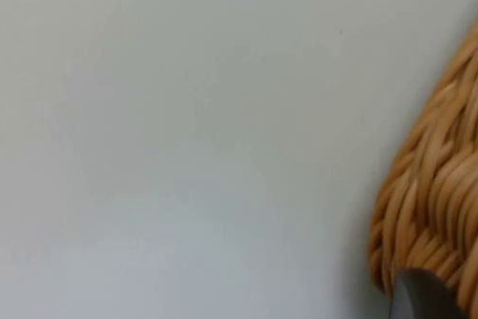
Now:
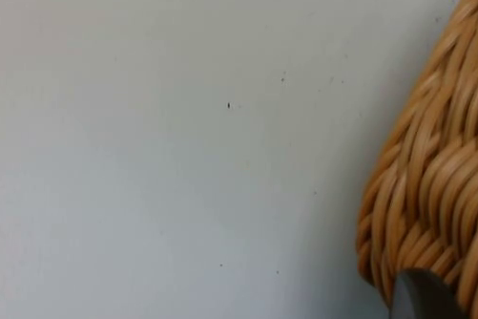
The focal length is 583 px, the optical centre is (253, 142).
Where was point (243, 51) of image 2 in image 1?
[336, 192]
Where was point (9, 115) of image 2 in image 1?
[86, 265]
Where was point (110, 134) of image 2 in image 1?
[188, 284]
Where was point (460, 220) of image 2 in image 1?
moved
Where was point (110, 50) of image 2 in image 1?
[197, 194]
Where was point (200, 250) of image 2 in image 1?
out of view
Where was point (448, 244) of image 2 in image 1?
moved
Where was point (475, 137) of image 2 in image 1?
moved
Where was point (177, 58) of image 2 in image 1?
[266, 202]
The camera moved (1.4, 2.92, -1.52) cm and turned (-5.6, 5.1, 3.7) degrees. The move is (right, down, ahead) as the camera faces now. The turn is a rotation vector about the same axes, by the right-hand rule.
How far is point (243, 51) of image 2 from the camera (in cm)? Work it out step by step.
Same point in image 1: (336, 192)
Lens distortion: small
Without the rotation = (336, 192) rotated by (5.6, -5.1, -3.7) degrees = (285, 131)
Shift in y = 131 - 51 = 80 px
Pixels from centre = 131 - 142 = -11 px
Depth = (focal length · move down - pixels from centre · move ahead) / shift = (583 · 2.92 - (-11) · (-1.52)) / 80 = (1702.36 - 16.72) / 80 = 1685.64 / 80 = 21.1 cm
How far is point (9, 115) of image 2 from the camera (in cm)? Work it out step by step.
Same point in image 1: (86, 265)
Lens distortion: small
Without the rotation = (86, 265) rotated by (5.6, -5.1, -3.7) degrees = (38, 221)
Shift in y = 221 - 115 = 106 px
Pixels from centre = 221 - 142 = 79 px
Depth = (focal length · move down - pixels from centre · move ahead) / shift = (583 · 2.92 - 79 · (-1.52)) / 106 = (1702.36 - (-120.08)) / 106 = 1822.44 / 106 = 17.2 cm
